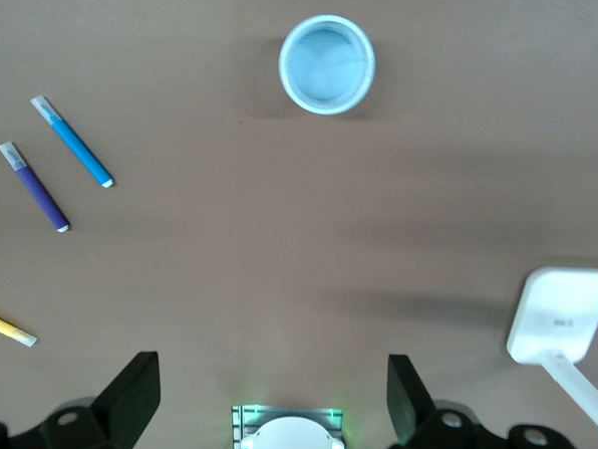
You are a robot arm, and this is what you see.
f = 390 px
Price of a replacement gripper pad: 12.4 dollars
farther from camera: pixel x=176, y=314 than pixel x=173, y=439? No.
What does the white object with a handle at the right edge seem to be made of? Plastic, by the look of it
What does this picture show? A robot gripper is above a plain brownish-grey surface that holds a few colourful markers, a round light blue container and a white object with a handle.
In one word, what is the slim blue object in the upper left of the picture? Marker
What distance is the pale blue cup at pixel x=326, y=63 from the camera at in centimetres? Roughly 45.8 centimetres from the viewpoint.
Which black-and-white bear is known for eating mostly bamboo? The giant panda
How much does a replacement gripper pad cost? A replacement gripper pad costs 12.4 dollars.
